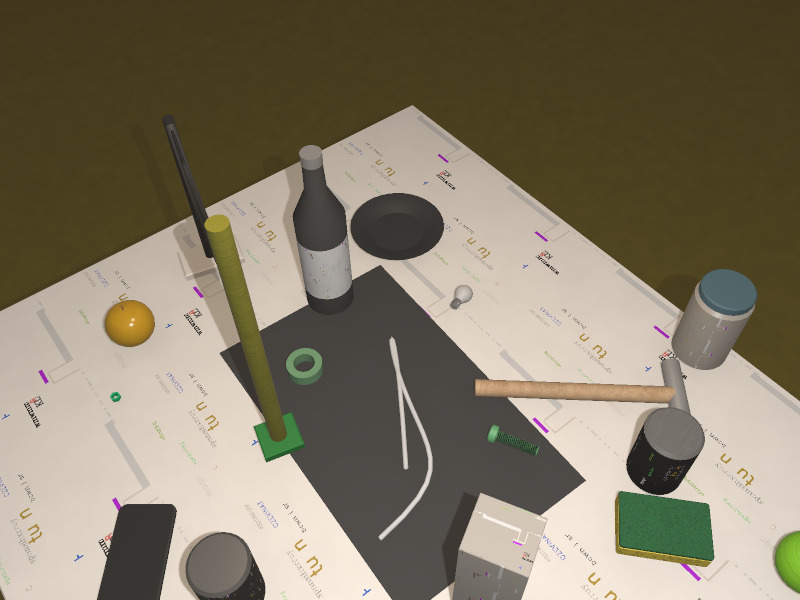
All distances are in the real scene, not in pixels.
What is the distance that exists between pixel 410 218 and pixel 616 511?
606mm

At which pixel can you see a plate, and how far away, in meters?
[397, 226], 1.311 meters

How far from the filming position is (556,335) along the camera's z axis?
116.4 cm

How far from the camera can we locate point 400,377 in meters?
1.112

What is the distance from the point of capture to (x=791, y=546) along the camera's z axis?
0.894m

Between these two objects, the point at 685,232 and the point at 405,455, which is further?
the point at 685,232

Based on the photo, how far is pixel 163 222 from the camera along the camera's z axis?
2.646 meters

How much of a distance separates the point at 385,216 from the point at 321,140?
1680 millimetres

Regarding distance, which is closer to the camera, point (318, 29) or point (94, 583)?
point (94, 583)

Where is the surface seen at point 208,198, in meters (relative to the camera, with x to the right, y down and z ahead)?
(-0.696, -0.369, 2.720)

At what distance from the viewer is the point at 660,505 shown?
959 millimetres

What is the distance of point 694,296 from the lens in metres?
1.049

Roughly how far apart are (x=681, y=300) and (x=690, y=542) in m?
1.589

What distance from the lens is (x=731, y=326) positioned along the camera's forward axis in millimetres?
1029

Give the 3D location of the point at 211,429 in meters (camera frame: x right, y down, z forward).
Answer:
(-0.269, 0.185, 1.070)

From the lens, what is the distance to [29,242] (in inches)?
102.16

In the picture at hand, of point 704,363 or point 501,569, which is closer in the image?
point 501,569

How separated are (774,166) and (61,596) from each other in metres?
2.733
